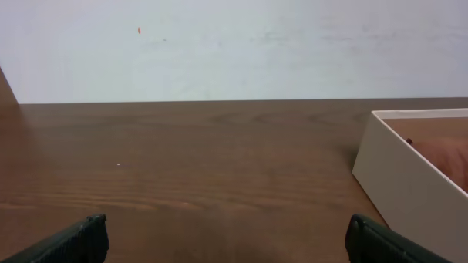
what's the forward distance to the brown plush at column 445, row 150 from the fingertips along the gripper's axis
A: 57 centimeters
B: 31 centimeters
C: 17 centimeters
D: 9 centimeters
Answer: C
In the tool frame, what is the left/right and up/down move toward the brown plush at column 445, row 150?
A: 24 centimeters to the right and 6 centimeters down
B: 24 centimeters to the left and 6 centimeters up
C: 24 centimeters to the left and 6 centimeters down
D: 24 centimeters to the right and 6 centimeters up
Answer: A
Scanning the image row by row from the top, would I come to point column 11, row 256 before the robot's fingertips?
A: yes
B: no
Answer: B
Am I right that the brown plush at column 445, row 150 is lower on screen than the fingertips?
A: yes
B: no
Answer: B
